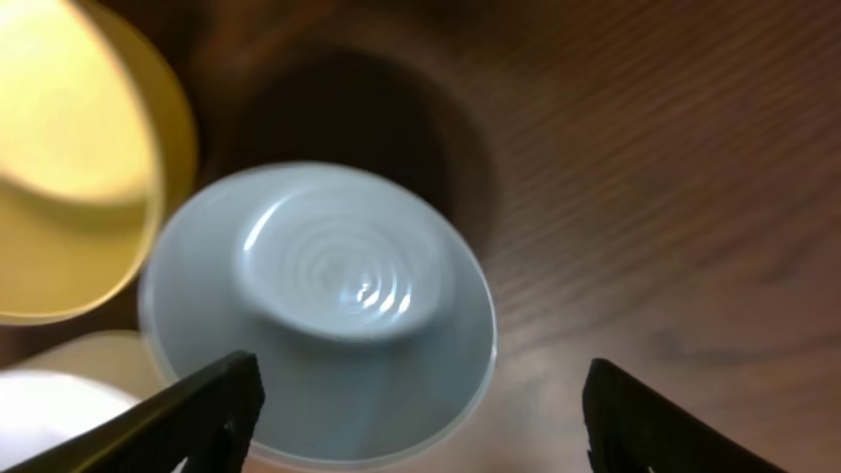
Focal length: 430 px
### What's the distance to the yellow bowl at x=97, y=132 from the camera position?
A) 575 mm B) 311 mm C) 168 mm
C)

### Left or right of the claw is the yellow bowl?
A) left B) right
A)

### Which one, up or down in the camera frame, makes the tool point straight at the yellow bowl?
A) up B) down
A)

